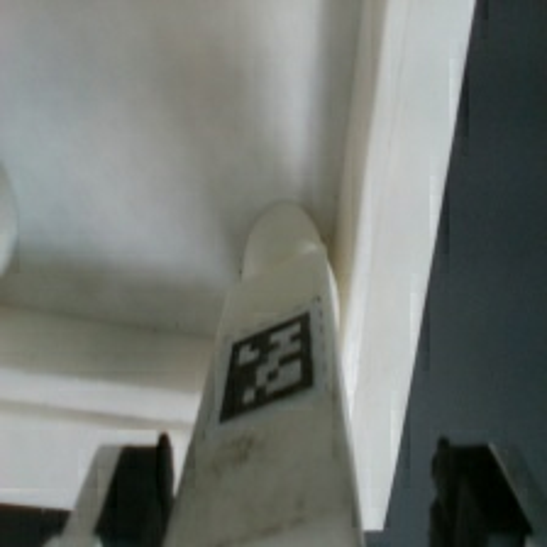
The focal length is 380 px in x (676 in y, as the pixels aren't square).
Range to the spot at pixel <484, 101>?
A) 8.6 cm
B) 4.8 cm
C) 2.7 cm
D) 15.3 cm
D
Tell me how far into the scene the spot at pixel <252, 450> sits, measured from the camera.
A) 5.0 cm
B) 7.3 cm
B
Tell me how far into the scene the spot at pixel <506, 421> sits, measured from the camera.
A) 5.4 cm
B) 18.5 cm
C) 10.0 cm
B
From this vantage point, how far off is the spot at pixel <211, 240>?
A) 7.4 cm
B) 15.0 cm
B
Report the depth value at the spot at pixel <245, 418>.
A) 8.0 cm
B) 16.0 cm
A
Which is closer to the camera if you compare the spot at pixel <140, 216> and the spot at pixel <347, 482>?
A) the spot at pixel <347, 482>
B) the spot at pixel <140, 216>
A
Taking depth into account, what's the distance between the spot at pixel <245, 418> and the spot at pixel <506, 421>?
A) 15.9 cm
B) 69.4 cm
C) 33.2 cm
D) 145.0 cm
A
